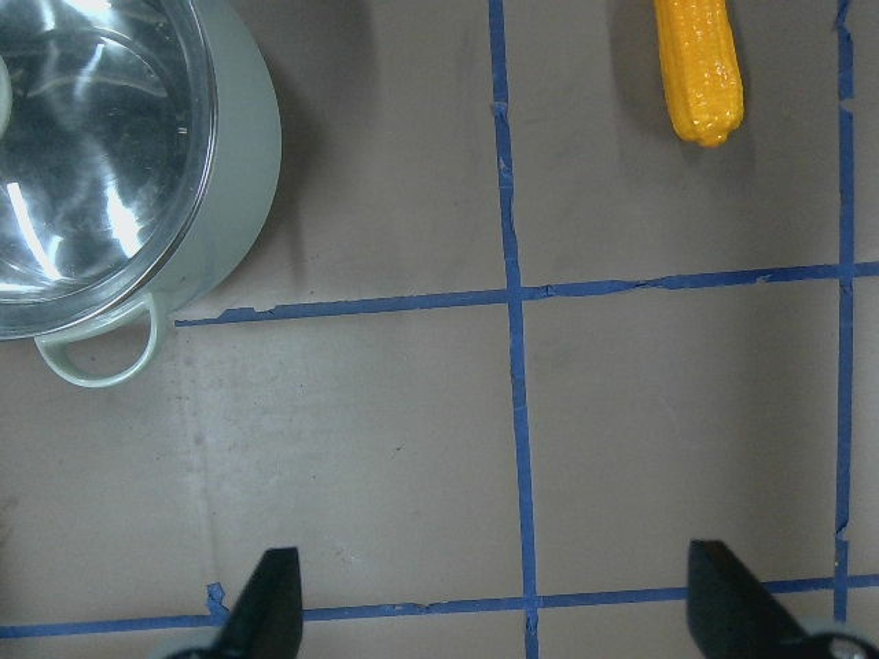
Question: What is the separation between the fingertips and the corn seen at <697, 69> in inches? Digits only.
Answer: 14.1

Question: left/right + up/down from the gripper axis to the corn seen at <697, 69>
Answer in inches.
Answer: right by 5.8, up by 7.8

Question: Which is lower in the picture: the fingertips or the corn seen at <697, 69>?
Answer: the fingertips

